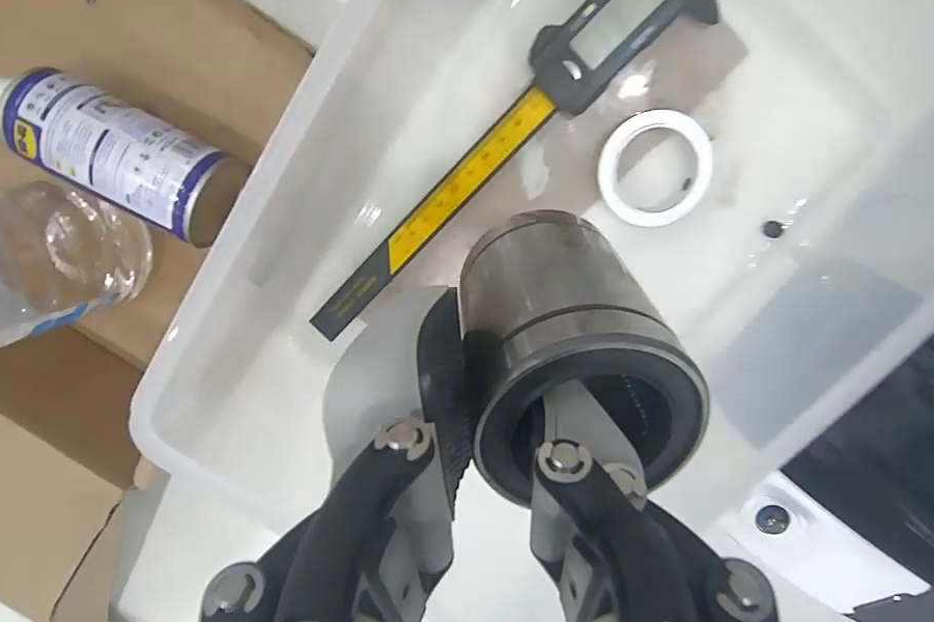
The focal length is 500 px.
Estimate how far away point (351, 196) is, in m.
0.239
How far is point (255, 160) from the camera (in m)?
0.236
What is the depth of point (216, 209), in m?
0.220
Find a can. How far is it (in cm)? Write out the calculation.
Pixel: (63, 123)
Endpoints: (87, 189), (130, 106)
Size in pixels = √((130 - 87)² + (189 - 106)²) = 93 px
Physical size ≈ 3.9 cm
Distance from the camera = focal length · physical size / size in pixels = 500 · 3.9 / 93 = 21.0 cm
